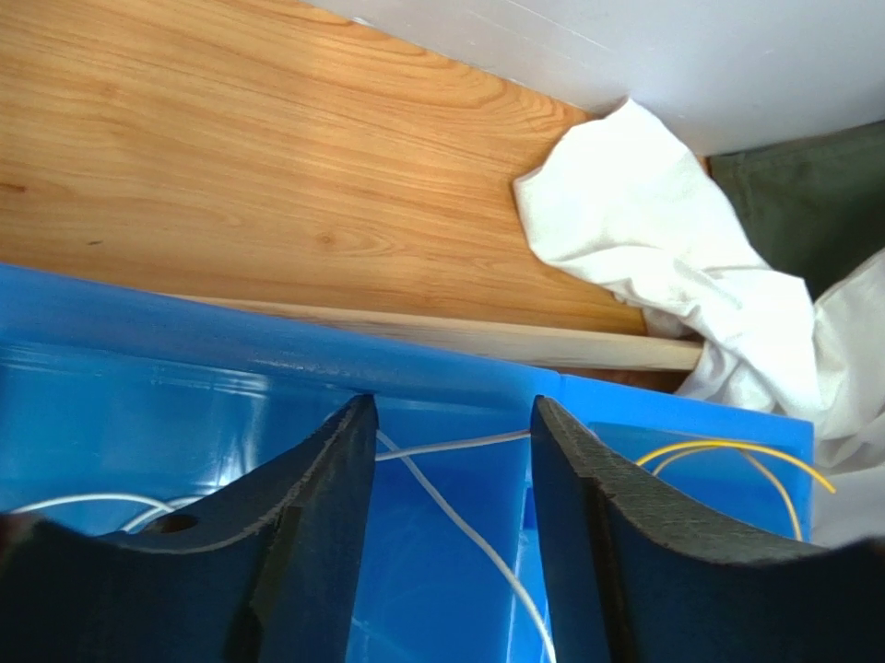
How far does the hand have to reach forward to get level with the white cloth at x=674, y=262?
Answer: 14.7 cm
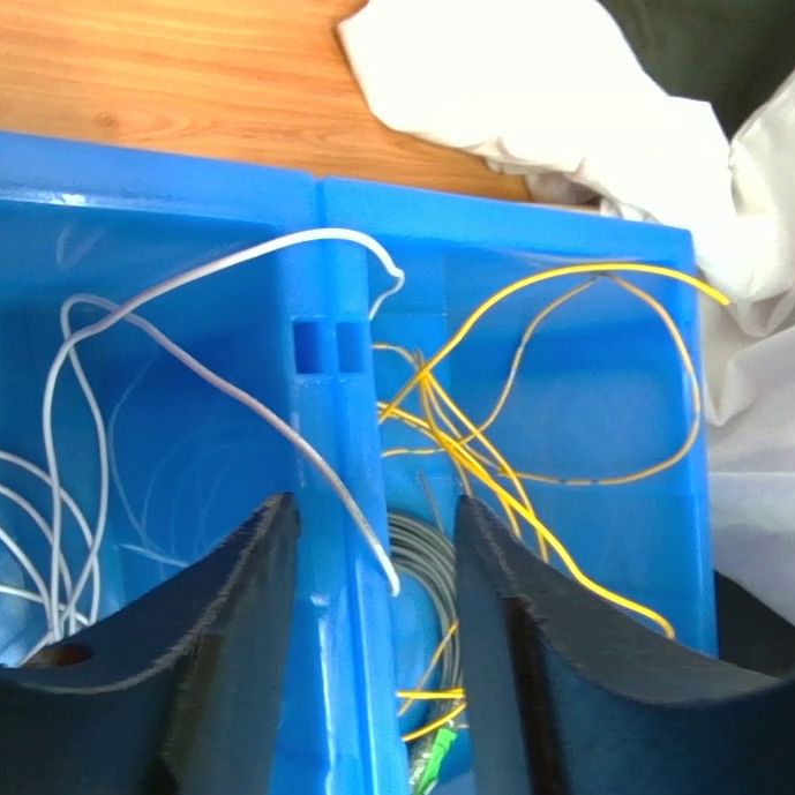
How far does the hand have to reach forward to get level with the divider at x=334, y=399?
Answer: 2.6 cm
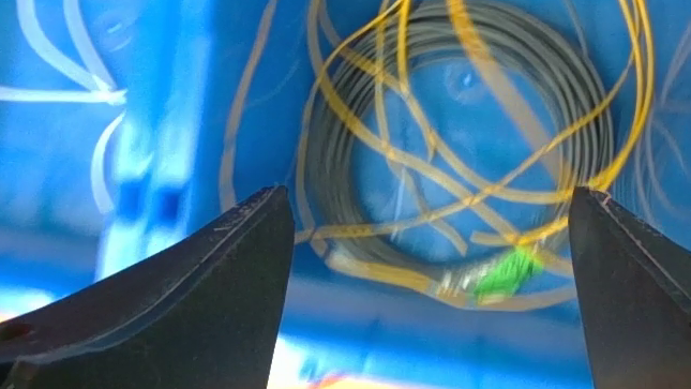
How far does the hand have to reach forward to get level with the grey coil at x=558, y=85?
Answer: 10.5 cm
